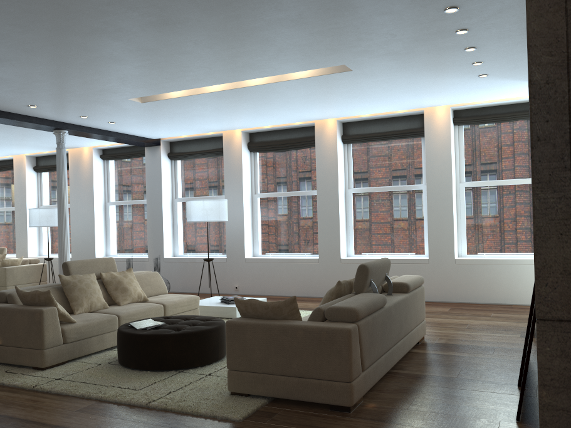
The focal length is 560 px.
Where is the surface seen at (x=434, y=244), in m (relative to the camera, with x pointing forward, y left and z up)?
(8.69, -2.31, -0.48)

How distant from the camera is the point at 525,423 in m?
3.55

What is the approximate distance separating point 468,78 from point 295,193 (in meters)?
4.03

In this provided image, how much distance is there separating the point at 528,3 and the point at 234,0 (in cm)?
292

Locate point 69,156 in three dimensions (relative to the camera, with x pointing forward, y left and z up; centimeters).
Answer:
(1197, 468, 125)

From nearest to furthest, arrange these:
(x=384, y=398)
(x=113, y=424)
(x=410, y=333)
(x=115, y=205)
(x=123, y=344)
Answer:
(x=113, y=424) < (x=384, y=398) < (x=123, y=344) < (x=410, y=333) < (x=115, y=205)

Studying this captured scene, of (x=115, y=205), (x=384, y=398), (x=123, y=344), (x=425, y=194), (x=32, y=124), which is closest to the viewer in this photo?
(x=384, y=398)

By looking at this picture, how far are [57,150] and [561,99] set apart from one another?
8535 mm

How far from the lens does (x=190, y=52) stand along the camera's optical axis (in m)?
5.39

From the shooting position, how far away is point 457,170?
8.86 m

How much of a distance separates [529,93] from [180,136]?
31.4 ft

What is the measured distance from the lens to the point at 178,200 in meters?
11.1

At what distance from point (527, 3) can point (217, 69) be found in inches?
185

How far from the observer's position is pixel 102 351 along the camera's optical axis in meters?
5.79

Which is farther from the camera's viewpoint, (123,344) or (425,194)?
(425,194)

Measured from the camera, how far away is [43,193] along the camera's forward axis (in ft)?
42.1

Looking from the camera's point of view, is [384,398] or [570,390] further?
[384,398]

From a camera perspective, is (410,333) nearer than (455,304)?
Yes

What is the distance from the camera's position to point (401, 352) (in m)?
5.05

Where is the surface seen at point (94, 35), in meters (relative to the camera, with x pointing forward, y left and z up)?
(4.82, 1.66, 1.55)

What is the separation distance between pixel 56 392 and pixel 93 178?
7.91 meters

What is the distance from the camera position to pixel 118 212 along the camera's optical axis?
38.8 ft

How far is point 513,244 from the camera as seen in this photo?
335 inches
